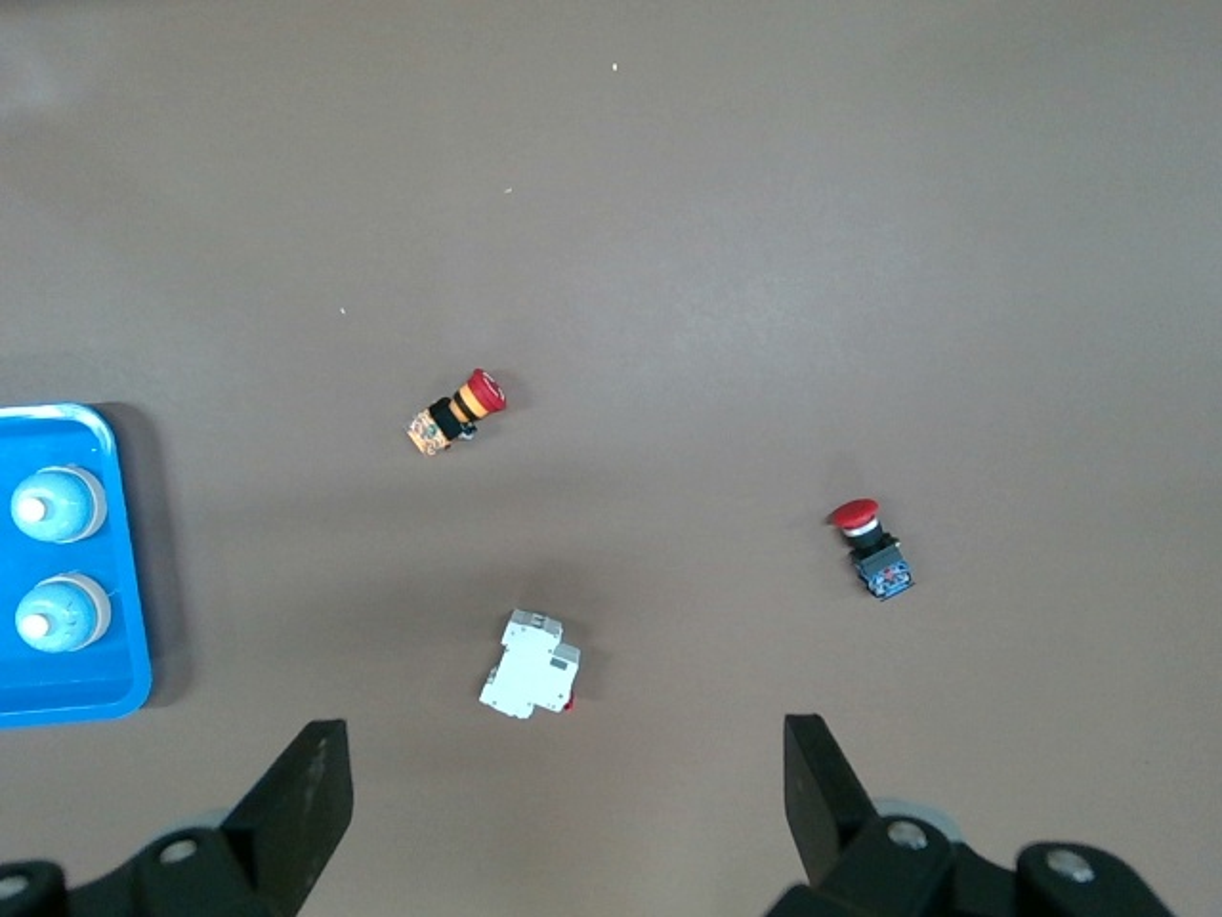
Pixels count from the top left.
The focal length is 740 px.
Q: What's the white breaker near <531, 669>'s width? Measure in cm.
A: I'd put it at 6.3 centimetres.
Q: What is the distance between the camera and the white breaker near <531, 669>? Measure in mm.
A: Its depth is about 596 millimetres.
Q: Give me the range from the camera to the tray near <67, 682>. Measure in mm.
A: Close to 633 millimetres.
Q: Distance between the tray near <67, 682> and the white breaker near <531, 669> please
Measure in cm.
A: It's about 40.8 centimetres.
